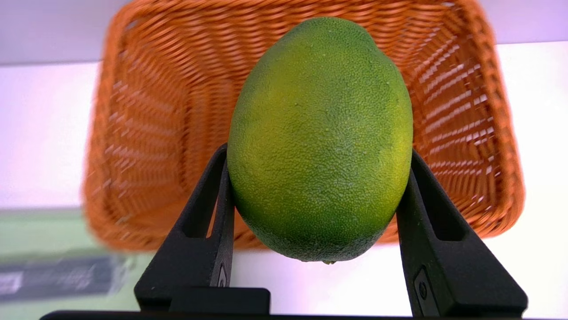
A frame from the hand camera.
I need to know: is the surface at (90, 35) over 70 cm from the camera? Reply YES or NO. NO
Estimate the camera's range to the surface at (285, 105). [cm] 8.5 cm
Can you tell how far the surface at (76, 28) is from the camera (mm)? 276 mm
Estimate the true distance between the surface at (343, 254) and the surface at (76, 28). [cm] 32.8 cm
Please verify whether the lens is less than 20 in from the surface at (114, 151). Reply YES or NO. YES
